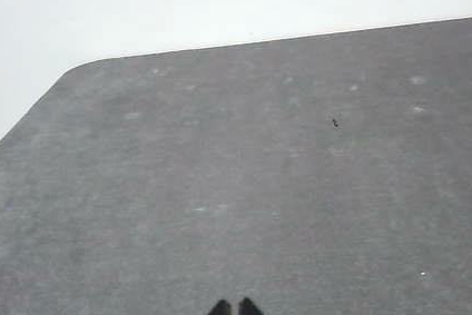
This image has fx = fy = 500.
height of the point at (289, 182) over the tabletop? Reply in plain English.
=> Its height is 0.0 centimeters.
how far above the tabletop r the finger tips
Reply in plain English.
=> I'd estimate 12.0 centimeters.
